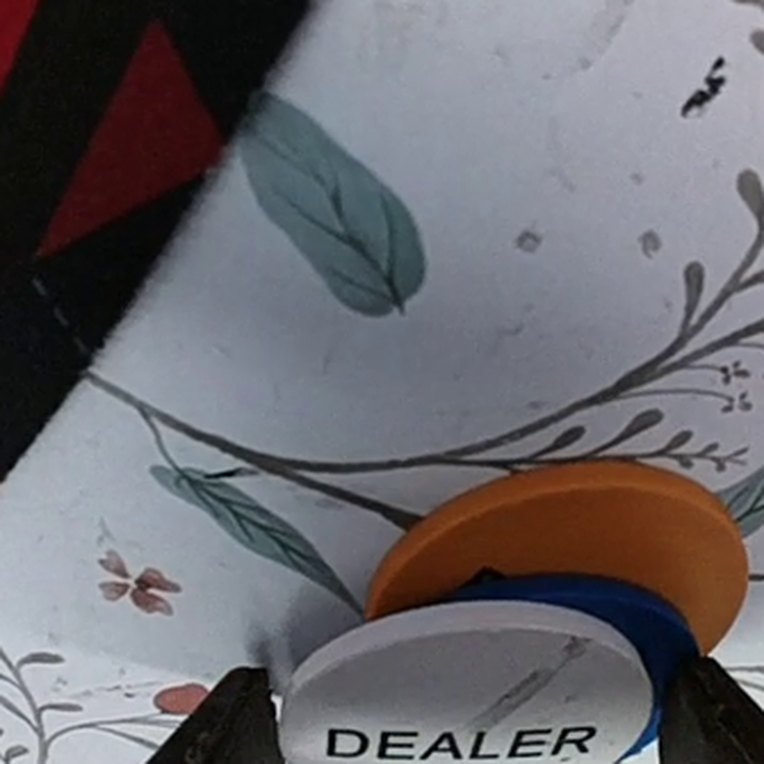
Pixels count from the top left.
Relative to where the jaws point in the wrist view, the blue disc seen at (x=651, y=655) is 10 mm up.
Expressed in the hand's own frame, the displacement to the orange disc seen at (x=559, y=527) is 9 mm to the right, 30 mm up and 2 mm forward.
The gap from the gripper tips to the white DEALER disc seen at (x=468, y=708) is around 10 mm.
From the hand's current position, the blue disc seen at (x=651, y=655) is to the right.
The blue disc seen at (x=651, y=655) lies at roughly 89 mm from the camera.
